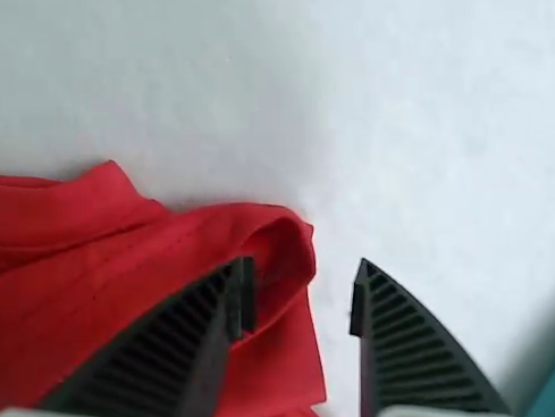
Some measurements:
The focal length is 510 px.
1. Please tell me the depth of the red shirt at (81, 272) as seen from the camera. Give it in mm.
It's roughly 139 millimetres from the lens.
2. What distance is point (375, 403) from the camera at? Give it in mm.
84 millimetres.
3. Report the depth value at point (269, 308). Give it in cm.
Looks like 14.4 centimetres.
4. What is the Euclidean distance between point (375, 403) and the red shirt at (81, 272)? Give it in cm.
roughly 8.9 centimetres
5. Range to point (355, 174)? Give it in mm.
I'd say 144 millimetres.
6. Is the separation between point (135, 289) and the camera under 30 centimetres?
Yes
